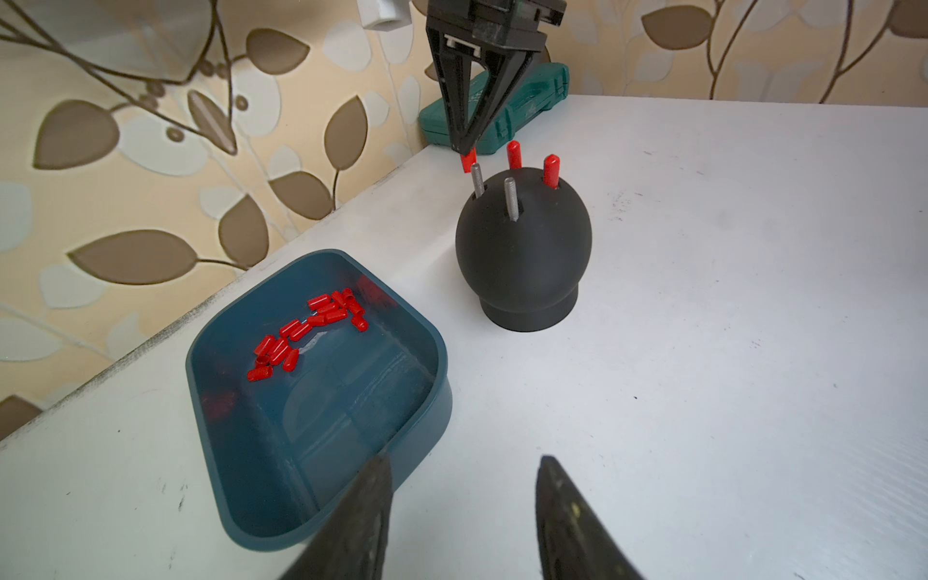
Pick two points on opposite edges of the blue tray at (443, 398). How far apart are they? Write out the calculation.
True span ≈ 18.0 cm
Opposite edges: (203, 455), (432, 325)
Span in pixels = √((432 - 203)² + (455 - 325)²) = 263 px
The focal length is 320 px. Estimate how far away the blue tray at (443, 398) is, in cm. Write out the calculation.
Depth = focal length × true span / span in pixels = 320 × 18.0 / 263 = 21.9 cm
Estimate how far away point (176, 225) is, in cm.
43.4
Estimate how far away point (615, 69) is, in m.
0.63
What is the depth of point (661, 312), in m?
0.28
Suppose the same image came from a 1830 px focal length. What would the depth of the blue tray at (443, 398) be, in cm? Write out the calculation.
Depth = focal length × true span / span in pixels = 1830 × 18.0 / 263 = 125.2 cm
